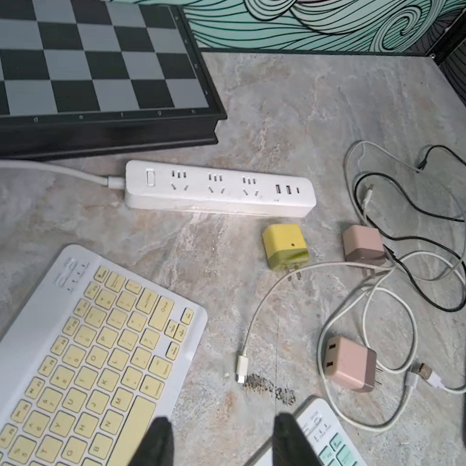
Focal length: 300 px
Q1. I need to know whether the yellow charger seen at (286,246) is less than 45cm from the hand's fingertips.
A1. Yep.

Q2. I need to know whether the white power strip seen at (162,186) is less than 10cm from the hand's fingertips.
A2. Nope.

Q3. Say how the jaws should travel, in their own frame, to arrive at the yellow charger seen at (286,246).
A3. Right by 7.2cm, then down by 5.5cm, then forward by 24.2cm.

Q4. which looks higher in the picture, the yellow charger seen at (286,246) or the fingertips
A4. The yellow charger seen at (286,246).

